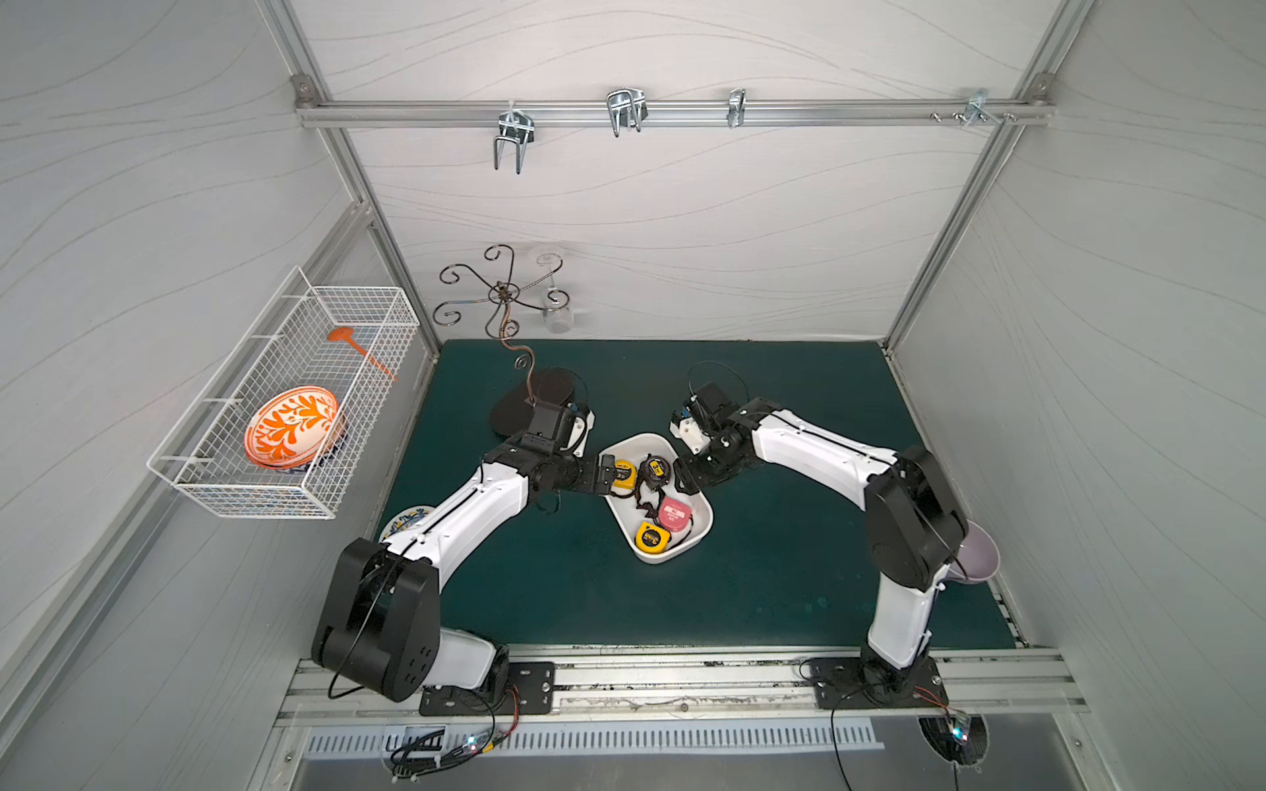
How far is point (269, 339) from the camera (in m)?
0.68
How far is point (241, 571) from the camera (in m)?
0.66
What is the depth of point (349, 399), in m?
0.62
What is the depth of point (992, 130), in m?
0.88
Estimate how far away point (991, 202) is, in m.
0.94
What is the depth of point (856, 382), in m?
1.19
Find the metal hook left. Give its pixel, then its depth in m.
(516, 126), 0.796 m
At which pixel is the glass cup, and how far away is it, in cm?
(558, 317), 102.7 cm
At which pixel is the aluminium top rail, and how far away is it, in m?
(616, 113), 0.776 m
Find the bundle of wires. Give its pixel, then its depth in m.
(492, 733), 0.668 m
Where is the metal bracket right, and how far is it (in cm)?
(978, 106), 78.0 cm
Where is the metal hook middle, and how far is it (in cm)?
(628, 108), 78.2 cm
